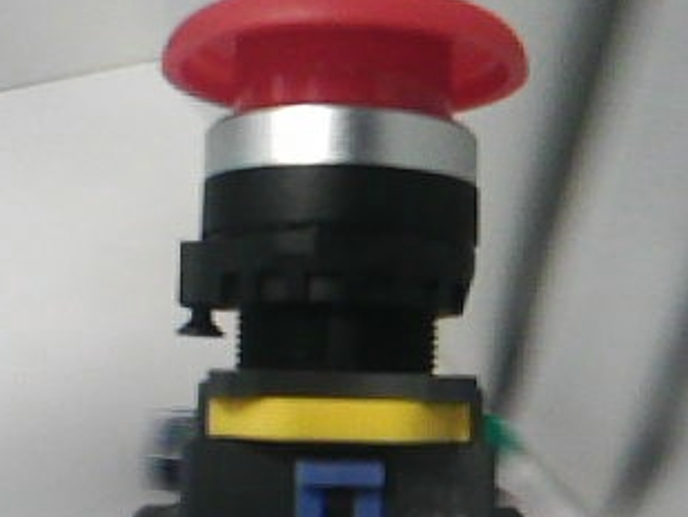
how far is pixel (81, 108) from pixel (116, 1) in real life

9 centimetres

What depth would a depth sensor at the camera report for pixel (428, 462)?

10 centimetres

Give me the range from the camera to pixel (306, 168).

11 centimetres

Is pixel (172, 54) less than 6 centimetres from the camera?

no

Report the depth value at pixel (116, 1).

84 centimetres

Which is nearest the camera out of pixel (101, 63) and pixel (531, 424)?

pixel (531, 424)

